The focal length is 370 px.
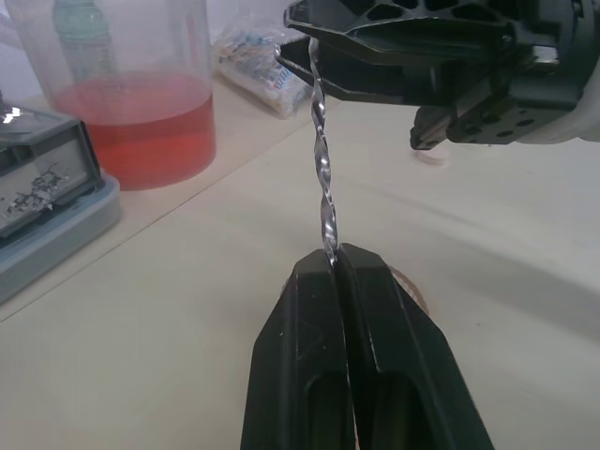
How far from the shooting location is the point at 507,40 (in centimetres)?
11.1

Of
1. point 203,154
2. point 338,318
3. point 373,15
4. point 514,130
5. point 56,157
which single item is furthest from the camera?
point 203,154

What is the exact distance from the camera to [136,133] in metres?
0.347

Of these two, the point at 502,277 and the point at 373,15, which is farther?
the point at 502,277

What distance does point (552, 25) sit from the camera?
109 mm

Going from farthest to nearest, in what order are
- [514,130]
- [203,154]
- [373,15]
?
[203,154]
[514,130]
[373,15]

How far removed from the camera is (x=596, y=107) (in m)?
0.130

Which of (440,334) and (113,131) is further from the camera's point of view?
(113,131)

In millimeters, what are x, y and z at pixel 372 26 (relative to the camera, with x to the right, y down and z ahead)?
(19, -53, 97)

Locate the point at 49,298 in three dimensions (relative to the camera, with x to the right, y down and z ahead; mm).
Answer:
(-196, 56, 286)

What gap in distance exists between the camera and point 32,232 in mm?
290

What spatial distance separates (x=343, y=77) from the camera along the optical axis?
14.1cm

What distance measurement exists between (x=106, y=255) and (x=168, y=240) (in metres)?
0.053

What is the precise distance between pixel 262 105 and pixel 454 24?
0.489m

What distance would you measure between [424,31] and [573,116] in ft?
0.253

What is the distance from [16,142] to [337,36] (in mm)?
276

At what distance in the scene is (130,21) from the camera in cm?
29.6

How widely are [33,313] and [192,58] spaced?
260mm

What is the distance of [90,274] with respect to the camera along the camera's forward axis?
305 mm

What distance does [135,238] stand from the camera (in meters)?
0.339

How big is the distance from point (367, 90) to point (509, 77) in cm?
5.0

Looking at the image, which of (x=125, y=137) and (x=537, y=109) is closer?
(x=537, y=109)

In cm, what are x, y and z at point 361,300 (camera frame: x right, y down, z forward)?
(1.1, 1.3, 6.7)
